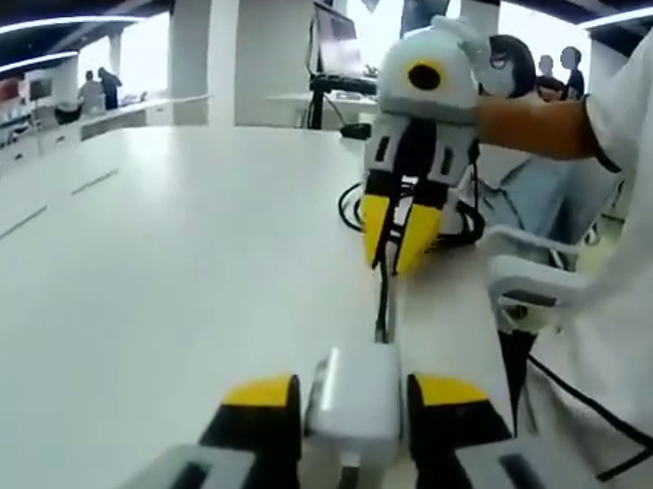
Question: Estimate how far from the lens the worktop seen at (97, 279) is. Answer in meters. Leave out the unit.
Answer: 0.204

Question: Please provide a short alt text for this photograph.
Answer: A gripper with yellow-tipped fingers holds a white object while a second, similar gripper holds a dark cable above a white table.

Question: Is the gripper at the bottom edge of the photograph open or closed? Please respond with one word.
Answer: Closed

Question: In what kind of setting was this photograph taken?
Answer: An indoor office or laboratory

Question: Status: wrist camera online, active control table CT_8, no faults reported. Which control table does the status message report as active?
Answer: The active control table is CT_8.

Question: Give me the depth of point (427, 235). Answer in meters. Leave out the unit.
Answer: 0.187

